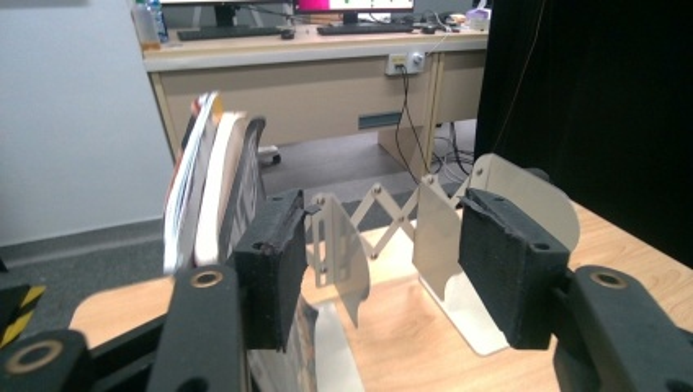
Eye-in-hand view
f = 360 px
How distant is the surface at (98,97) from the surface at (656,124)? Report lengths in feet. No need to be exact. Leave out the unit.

6

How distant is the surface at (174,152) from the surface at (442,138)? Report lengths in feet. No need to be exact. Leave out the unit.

5

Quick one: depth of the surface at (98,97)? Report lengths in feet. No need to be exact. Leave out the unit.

4

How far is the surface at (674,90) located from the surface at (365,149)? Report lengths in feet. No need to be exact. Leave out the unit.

5

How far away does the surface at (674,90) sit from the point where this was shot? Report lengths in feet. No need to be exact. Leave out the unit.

4

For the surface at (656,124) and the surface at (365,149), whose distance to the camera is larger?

surface at (365,149)

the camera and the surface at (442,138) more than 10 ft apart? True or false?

false

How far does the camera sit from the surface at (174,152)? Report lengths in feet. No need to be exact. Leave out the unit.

5

